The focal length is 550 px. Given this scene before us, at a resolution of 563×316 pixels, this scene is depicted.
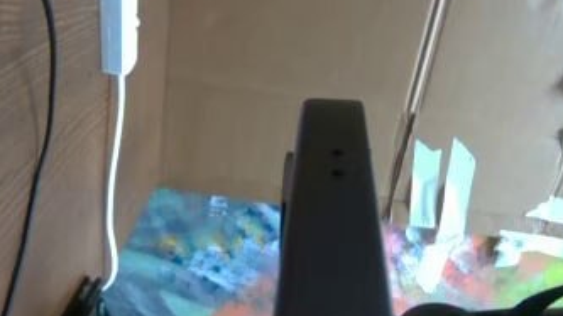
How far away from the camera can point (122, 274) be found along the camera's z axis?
1.148m

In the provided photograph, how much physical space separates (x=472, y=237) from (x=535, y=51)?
37.3cm

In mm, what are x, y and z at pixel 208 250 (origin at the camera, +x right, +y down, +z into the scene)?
(-150, 193, 1130)

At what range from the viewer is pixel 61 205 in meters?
0.531

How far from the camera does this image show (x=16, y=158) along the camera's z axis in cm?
42.1

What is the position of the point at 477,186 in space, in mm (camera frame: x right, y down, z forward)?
(375, 56, 1046)

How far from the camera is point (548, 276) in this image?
1128 millimetres

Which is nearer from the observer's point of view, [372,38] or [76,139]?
[76,139]

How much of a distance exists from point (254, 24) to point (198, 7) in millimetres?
96

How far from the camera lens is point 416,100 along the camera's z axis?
0.981 metres

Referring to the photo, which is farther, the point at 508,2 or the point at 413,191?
the point at 413,191

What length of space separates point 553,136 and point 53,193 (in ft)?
2.857

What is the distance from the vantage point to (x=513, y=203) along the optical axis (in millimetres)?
1061

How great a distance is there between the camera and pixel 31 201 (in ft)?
1.507

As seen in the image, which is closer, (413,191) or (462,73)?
(462,73)

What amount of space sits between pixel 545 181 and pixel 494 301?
288 mm

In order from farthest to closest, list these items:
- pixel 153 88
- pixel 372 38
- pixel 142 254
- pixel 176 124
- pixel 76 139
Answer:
pixel 142 254
pixel 176 124
pixel 372 38
pixel 153 88
pixel 76 139

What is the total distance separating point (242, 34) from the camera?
3.090ft

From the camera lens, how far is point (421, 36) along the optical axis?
938 millimetres

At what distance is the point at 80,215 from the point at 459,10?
0.680 meters

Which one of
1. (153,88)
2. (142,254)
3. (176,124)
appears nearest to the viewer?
(153,88)

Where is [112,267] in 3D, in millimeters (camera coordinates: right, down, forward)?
(-226, 147, 728)

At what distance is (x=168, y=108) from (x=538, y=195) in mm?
718
